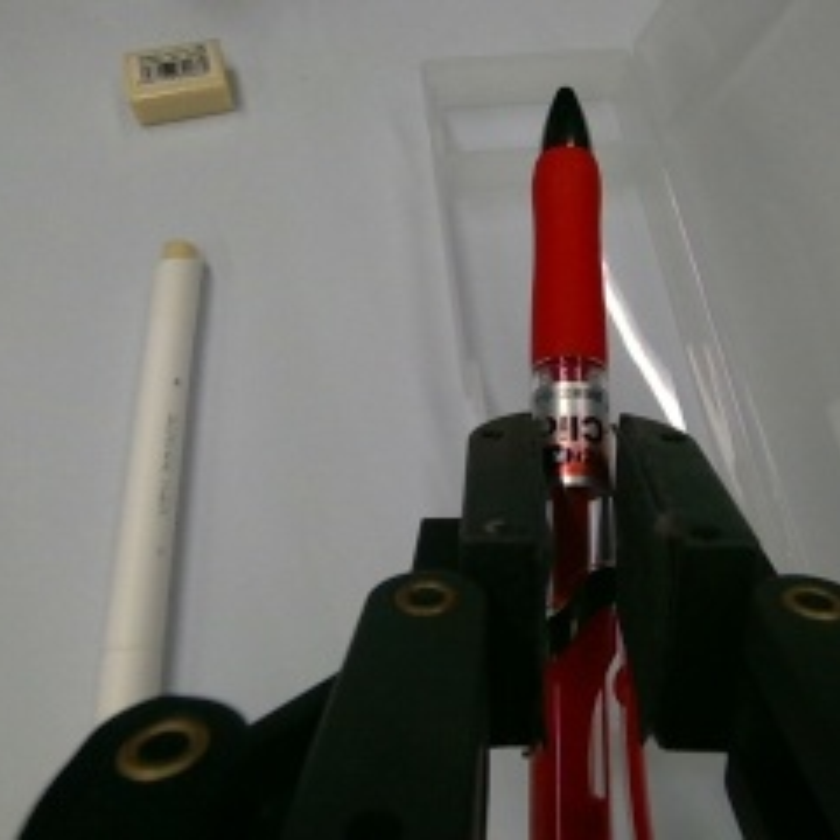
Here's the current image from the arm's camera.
[request] Which side is the red pen at (589, 806) on compared to the white pen at (131, 673) in the image, right or left?
[reply] right
[request] which direction does the red pen at (589, 806) need to be dragged to reach the small eraser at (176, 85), right or left?
[reply] left
[request] What depth direction, closer to the camera or farther from it, takes the white pen at (131, 673) to the red pen at (589, 806)?
[reply] closer
